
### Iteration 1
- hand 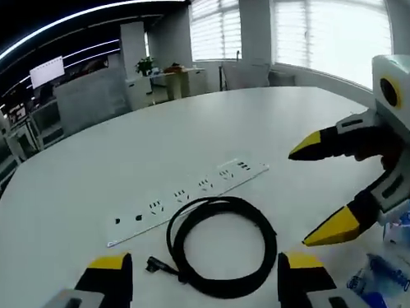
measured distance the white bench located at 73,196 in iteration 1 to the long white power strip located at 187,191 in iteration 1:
23.4cm

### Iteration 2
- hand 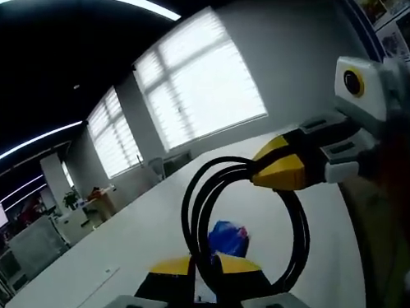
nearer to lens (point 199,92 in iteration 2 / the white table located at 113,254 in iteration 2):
The white table located at 113,254 in iteration 2
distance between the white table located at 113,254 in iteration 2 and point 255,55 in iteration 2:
222.0cm
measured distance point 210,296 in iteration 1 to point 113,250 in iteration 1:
13.3cm
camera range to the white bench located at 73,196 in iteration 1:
26.3cm
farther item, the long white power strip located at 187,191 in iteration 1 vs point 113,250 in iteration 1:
The long white power strip located at 187,191 in iteration 1
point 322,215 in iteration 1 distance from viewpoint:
19.8cm
